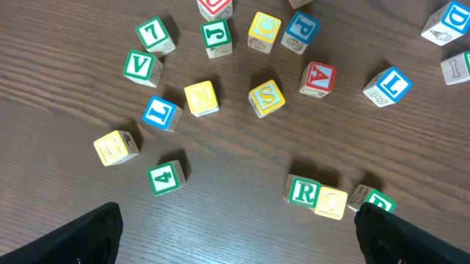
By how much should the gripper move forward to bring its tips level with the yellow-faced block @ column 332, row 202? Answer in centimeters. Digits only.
12.2
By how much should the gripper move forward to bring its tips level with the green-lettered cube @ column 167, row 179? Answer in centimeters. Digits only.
13.5
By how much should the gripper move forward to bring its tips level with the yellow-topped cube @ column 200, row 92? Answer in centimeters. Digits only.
18.0
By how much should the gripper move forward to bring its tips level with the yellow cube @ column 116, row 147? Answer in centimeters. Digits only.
15.2
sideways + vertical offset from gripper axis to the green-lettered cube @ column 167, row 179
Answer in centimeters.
left 7.4 / down 8.5
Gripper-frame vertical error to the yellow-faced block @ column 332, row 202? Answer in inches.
down 4.1
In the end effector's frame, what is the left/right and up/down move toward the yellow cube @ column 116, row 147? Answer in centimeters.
left 13.0 / down 5.5
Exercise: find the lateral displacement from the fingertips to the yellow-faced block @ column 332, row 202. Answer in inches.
right 4.0
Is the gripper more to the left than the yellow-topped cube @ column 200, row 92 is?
no
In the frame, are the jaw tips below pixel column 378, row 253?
no
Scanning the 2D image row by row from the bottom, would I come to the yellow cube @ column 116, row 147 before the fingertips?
no
